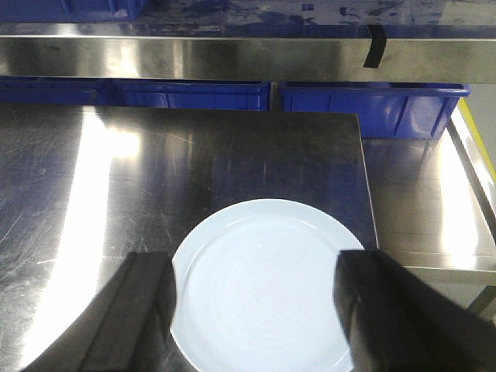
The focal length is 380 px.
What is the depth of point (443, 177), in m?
0.998
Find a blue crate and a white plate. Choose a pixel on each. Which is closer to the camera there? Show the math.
Blue crate: pixel (149, 93), depth ≈ 96.5 cm
White plate: pixel (256, 266), depth ≈ 36.1 cm
Comparison: 36.1 < 96.5
Answer: white plate
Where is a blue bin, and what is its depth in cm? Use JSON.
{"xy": [14, 12], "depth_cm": 54.5}
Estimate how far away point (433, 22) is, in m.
0.474
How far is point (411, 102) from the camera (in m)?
1.012
